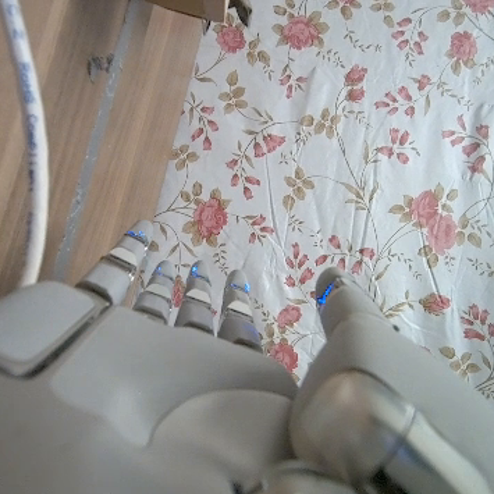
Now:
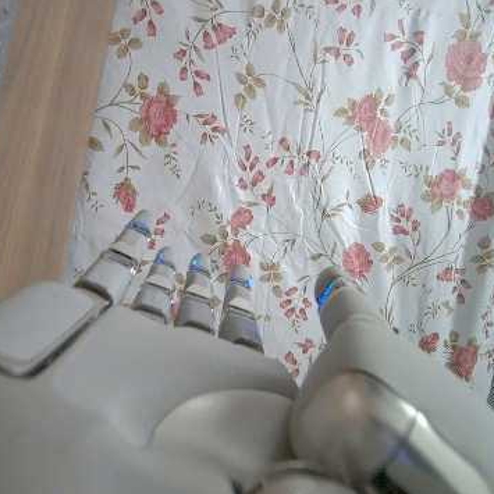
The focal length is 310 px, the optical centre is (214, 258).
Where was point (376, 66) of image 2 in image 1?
[434, 162]
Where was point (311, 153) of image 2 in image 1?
[363, 251]
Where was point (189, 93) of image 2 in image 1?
[240, 197]
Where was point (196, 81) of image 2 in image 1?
[247, 186]
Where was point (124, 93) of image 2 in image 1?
[180, 200]
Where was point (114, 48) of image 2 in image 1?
[174, 161]
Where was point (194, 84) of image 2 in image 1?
[244, 189]
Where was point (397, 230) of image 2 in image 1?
[469, 334]
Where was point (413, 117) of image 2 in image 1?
[482, 212]
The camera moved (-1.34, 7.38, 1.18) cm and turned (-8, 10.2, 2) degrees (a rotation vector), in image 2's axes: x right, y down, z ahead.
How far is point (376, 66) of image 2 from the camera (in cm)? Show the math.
Match in image 1: (434, 162)
Lens distortion: small, but non-square pixels can throw off triangulation
Depth ≈ 54.1 cm
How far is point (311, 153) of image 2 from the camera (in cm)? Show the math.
Match in image 1: (363, 251)
Lens distortion: small, but non-square pixels can throw off triangulation
Depth ≈ 53.4 cm
